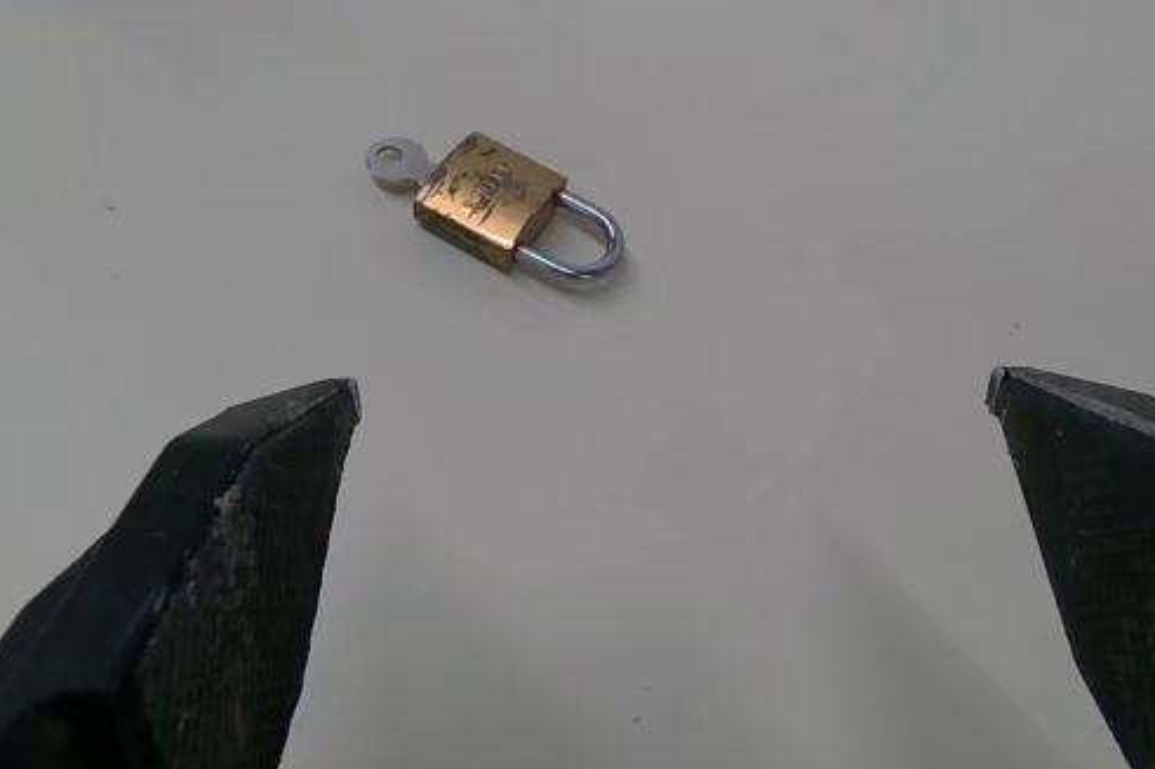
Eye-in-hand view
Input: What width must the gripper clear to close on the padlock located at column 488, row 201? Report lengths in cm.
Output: 2.4 centimetres
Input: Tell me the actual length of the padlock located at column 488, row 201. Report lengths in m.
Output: 0.061 metres
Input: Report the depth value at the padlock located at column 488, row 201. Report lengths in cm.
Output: 19.0 centimetres
